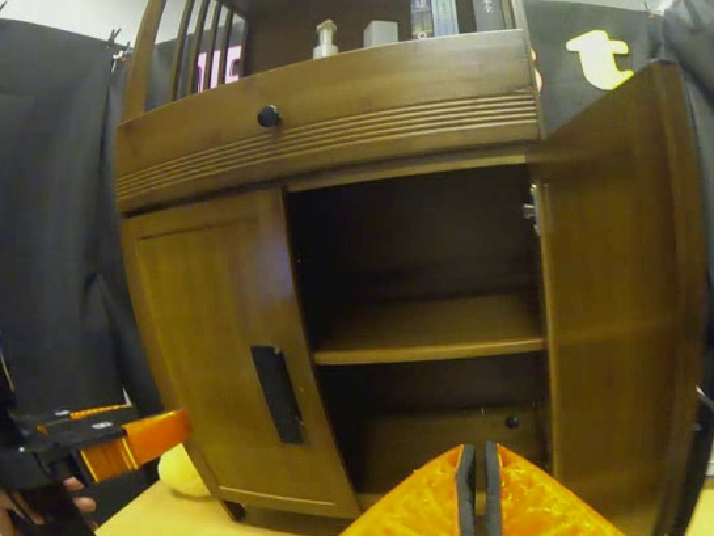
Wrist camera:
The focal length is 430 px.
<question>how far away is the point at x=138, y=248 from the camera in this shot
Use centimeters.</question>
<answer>Approx. 52.3 cm.</answer>
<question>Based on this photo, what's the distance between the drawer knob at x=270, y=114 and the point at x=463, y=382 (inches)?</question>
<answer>Approx. 26.9 in.</answer>
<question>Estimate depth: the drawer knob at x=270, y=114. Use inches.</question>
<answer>Approx. 16.9 in.</answer>
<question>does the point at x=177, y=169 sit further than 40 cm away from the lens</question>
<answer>Yes.</answer>
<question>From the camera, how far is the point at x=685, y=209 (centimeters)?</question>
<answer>Approx. 10.9 cm.</answer>
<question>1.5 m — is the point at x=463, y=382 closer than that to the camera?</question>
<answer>Yes.</answer>
